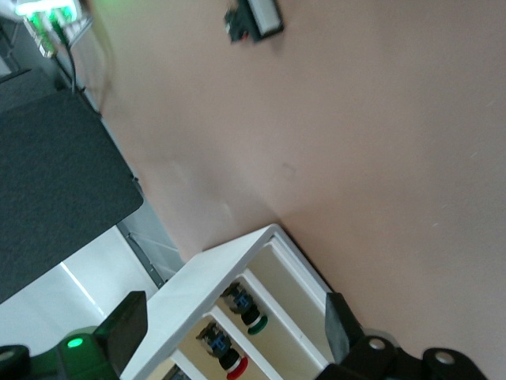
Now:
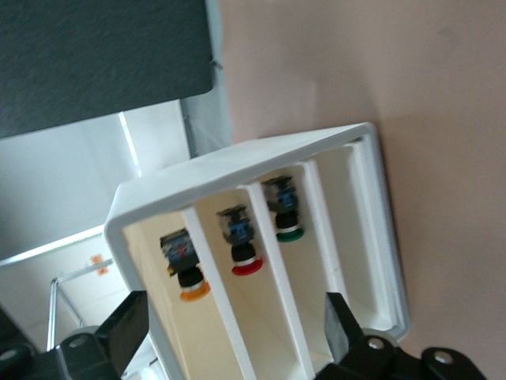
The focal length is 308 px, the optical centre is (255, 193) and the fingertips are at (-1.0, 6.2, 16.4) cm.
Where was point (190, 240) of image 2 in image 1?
[184, 373]
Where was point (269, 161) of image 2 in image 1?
[217, 287]
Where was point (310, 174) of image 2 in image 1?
[249, 280]
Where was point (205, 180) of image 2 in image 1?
[178, 324]
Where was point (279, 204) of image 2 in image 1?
[239, 307]
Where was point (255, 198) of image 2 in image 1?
[218, 317]
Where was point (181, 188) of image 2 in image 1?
[163, 338]
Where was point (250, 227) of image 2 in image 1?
[225, 336]
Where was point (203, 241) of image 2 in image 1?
[194, 369]
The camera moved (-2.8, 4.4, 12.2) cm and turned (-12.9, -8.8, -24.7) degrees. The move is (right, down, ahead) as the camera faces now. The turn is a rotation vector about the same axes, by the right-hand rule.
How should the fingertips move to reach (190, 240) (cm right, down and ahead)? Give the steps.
Same point in image 1: (184, 373)
Lens distortion: small, but the point shifts too little to triangulate reliably
Depth ~ 33.1 cm
Right of the camera = (x - centre x) * depth / focal length = (190 - 255) * 33.1 / 308 = -7.0 cm
Down from the camera = (y - centre y) * depth / focal length = (240 - 193) * 33.1 / 308 = 5.1 cm
Offset = (right, down, depth) - fingertips = (-7.0, 5.1, 33.1) - (-1.0, 6.2, 16.4) = (-6.0, -1.1, 16.7) cm
Would closing now pinch that exact spot? no
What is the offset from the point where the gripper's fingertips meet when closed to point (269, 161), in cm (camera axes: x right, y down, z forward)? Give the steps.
Same point in image 1: (217, 287)
Lens distortion: small
Without the rotation = (217, 287) rotated by (12.9, 8.8, 24.7) degrees = (244, 203)
Parallax in y = 203 - 161 = 42 px
Pixels from centre = 203 - 193 = 10 px
Depth = (focal length * move down - pixels from centre * move ahead) / parallax = (308 * 4.4 - 10 * 12.2) / 42 = (1355.2 - 122) / 42 = 1233.2 / 42 = 29.4 cm
Right of the camera = (x - centre x) * depth / focal length = (269 - 255) * 29.4 / 308 = 1.3 cm
Down from the camera = (y - centre y) * depth / focal length = (161 - 193) * 29.4 / 308 = -3.1 cm
Offset = (right, down, depth) - fingertips = (1.3, -3.1, 29.4) - (-1.0, 6.2, 16.4) = (2.3, -9.3, 13.0) cm
Would closing now pinch that exact spot? no
